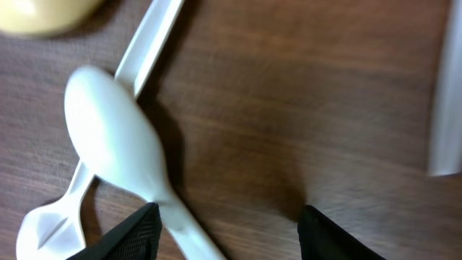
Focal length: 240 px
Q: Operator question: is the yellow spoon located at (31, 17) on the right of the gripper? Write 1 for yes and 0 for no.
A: 0
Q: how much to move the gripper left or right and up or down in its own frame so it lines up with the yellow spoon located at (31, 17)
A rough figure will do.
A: Left: 3 inches and up: 3 inches
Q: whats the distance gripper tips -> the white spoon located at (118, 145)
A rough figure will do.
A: About 2 inches
